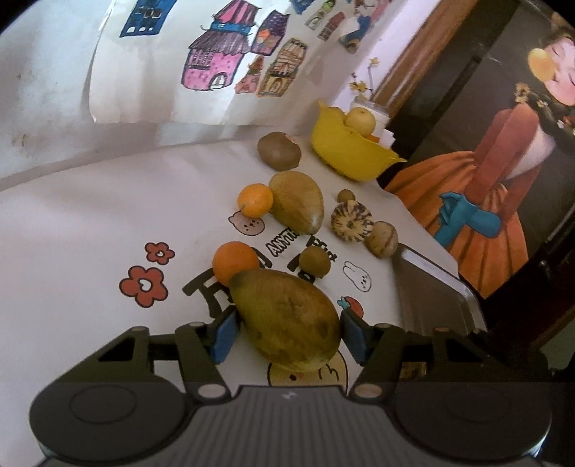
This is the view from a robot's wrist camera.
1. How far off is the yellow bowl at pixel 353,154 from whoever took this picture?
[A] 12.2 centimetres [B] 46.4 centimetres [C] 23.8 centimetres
B
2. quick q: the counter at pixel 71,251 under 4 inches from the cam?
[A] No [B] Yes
A
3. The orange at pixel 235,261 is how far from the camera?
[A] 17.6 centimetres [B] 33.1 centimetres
A
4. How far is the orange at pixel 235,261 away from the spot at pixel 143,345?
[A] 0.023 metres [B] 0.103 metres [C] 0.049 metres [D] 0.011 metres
B
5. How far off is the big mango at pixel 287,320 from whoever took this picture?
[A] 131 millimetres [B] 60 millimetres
A
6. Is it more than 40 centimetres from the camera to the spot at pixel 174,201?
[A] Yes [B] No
B
